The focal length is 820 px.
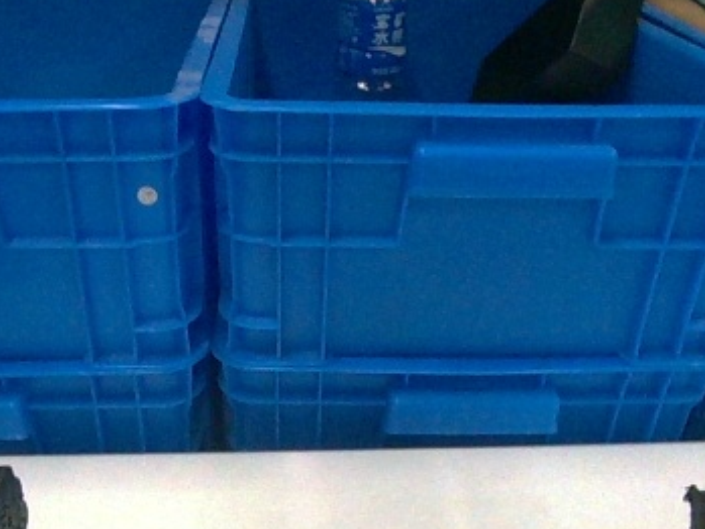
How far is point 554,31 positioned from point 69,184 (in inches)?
17.59

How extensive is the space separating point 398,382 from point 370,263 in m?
0.082

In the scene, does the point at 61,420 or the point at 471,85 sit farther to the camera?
the point at 471,85

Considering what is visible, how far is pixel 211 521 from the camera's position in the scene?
1.413 ft

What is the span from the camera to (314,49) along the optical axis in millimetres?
794

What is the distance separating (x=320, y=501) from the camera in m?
0.450

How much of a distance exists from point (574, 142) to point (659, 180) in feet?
0.181

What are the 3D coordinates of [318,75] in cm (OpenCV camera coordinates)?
(-3.4, -18.2, 80.3)

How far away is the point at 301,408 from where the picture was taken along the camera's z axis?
496 millimetres

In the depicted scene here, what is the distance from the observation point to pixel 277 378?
0.480 m

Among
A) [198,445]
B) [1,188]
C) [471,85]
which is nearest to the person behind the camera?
[1,188]

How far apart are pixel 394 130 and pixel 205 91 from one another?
0.323 feet

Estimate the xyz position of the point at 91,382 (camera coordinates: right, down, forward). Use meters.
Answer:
(-0.152, 0.069, 0.463)

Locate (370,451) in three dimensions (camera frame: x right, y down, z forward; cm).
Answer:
(1.1, 11.3, 49.0)

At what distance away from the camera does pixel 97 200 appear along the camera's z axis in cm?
41.6

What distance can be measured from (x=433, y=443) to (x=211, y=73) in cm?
25.9

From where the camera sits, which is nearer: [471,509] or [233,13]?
[471,509]

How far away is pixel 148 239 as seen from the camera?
0.430 metres

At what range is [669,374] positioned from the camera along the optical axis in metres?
0.503

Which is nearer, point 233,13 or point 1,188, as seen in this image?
point 1,188

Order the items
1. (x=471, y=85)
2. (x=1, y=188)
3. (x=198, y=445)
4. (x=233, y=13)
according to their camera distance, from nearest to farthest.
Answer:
1. (x=1, y=188)
2. (x=198, y=445)
3. (x=233, y=13)
4. (x=471, y=85)

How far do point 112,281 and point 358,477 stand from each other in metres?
0.179

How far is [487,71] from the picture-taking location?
0.779 meters
